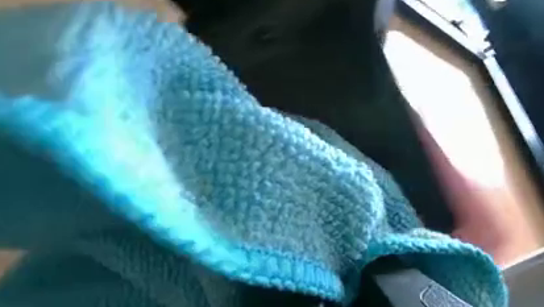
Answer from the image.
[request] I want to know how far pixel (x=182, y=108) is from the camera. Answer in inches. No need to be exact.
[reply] Somewhere near 3 inches.
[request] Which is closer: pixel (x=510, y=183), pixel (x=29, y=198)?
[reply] It's pixel (x=29, y=198).
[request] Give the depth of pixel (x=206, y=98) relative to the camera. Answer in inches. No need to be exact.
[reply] 3 inches.
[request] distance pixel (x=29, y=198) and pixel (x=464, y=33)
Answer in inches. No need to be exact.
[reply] Estimated: 27 inches.
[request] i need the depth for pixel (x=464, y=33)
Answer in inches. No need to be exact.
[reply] Around 26 inches.
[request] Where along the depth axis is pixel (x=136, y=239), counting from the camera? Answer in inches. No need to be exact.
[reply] Looks like 3 inches.
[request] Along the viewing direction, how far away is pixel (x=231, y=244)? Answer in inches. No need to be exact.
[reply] Its depth is about 3 inches.
